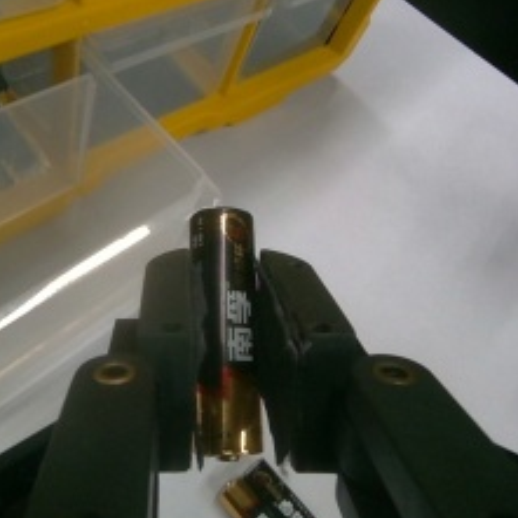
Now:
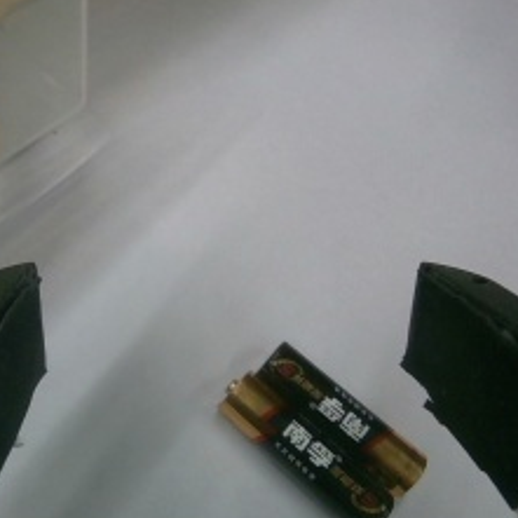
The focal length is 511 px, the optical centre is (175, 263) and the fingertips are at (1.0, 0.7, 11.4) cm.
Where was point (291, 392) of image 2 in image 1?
[263, 494]
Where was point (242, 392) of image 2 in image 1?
[233, 489]
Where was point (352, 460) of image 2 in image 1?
out of view
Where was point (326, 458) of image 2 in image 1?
out of view
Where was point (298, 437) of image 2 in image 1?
out of view
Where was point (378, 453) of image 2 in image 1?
out of view
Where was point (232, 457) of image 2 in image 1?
out of view
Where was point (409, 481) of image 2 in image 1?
out of view
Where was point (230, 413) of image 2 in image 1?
[224, 502]
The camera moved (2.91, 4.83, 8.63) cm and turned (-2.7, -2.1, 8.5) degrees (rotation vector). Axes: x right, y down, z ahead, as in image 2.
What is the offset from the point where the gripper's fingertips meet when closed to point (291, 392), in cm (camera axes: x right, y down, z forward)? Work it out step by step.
In image 1: (263, 494)
Lens distortion: small
With the camera's turn undone = (263, 494) rotated by (2.7, 2.1, -8.5) degrees = (312, 451)
Shift in y = 451 − 392 = 59 px
Pixels from centre = 451 − 263 = 188 px
Depth = (focal length × move down − pixels from centre × move ahead) / shift = (511 × 4.83 − 188 × 8.63) / 59 = (2468.13 − 1622.44) / 59 = 845.69 / 59 = 14.3 cm
Right of the camera = (x − centre x) × depth / focal length = (291 − 175) × 14.3 / 511 = 3.2 cm
Down from the camera = (y − centre y) × depth / focal length = (392 − 263) × 14.3 / 511 = 3.6 cm
From the fingertips = (right, down, depth) − fingertips = (3.2, 3.6, 14.3) − (1.0, 0.7, 11.4) = (2.2, 2.9, 2.9) cm
Between the fingers? no
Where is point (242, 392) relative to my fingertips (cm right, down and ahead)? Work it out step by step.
In image 1: (233, 489)
Lens distortion: small
With the camera's turn undone = (233, 489) rotated by (2.7, 2.1, -8.5) degrees = (281, 450)
Shift in y = 450 − 392 = 58 px
Pixels from centre = 450 − 263 = 187 px
Depth = (focal length × move down − pixels from centre × move ahead) / shift = (511 × 4.83 − 187 × 8.63) / 58 = (2468.13 − 1613.81) / 58 = 854.32 / 58 = 14.7 cm
Right of the camera = (x − centre x) × depth / focal length = (242 − 175) × 14.7 / 511 = 1.9 cm
Down from the camera = (y − centre y) × depth / focal length = (392 − 263) × 14.7 / 511 = 3.7 cm
From the fingertips = (right, down, depth) − fingertips = (1.9, 3.7, 14.7) − (1.0, 0.7, 11.4) = (0.9, 3.0, 3.3) cm
Between the fingers? no
